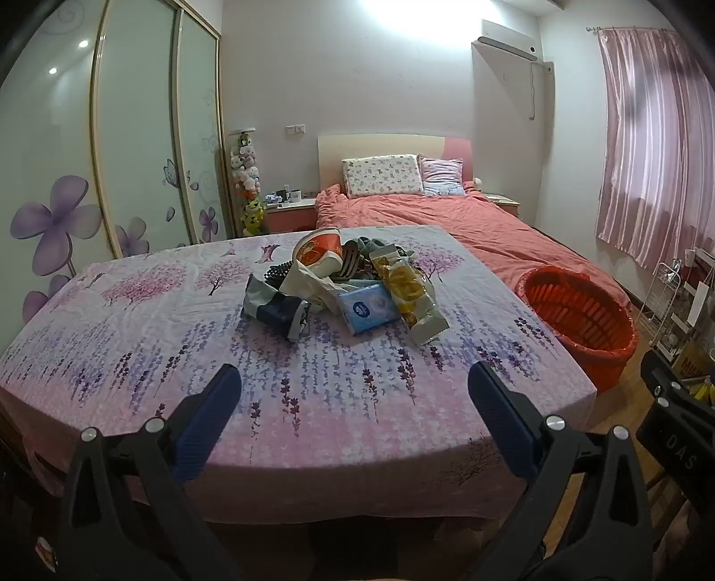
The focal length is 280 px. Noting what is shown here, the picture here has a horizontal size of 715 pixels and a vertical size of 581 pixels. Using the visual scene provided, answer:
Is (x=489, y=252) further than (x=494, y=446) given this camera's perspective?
Yes

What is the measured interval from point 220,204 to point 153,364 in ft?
7.05

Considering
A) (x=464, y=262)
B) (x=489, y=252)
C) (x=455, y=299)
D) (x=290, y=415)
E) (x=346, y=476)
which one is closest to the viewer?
(x=346, y=476)

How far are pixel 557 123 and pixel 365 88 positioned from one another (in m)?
2.12

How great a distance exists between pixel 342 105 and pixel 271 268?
2184 mm

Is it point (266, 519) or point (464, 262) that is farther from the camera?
point (464, 262)

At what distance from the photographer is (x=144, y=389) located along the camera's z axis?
0.752 ft

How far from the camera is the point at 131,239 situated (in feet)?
3.00

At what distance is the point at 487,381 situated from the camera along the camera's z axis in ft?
0.31

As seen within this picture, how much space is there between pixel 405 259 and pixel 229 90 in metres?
2.47

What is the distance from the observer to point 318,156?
2122 millimetres

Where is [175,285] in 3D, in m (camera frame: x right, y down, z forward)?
(-0.343, -0.012, 0.440)

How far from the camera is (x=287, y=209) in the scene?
80.44 inches

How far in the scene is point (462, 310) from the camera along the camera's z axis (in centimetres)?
35.8

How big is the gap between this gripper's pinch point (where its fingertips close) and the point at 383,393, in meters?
0.13

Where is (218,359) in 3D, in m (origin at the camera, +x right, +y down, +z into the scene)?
(-0.158, 0.078, 0.281)

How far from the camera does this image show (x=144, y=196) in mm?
1001

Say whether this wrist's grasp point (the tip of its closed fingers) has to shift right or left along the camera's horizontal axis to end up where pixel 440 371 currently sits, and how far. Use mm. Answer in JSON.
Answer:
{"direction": "right", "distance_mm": 88}

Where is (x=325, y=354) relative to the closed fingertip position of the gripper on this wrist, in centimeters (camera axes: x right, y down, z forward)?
(-3.3, 3.4, 16.4)

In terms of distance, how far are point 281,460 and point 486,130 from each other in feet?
9.75

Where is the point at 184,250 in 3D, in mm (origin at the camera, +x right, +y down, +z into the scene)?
(-441, -106, 603)

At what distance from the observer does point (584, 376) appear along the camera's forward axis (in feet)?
0.75

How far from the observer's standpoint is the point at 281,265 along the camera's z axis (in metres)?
0.44

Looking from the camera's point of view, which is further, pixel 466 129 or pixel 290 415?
pixel 466 129

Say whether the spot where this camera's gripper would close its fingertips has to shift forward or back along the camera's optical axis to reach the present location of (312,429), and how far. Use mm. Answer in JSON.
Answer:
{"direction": "forward", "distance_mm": 82}

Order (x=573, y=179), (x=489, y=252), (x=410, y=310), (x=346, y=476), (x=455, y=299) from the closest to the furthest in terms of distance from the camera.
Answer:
1. (x=346, y=476)
2. (x=410, y=310)
3. (x=455, y=299)
4. (x=489, y=252)
5. (x=573, y=179)

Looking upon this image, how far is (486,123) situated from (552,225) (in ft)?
4.40
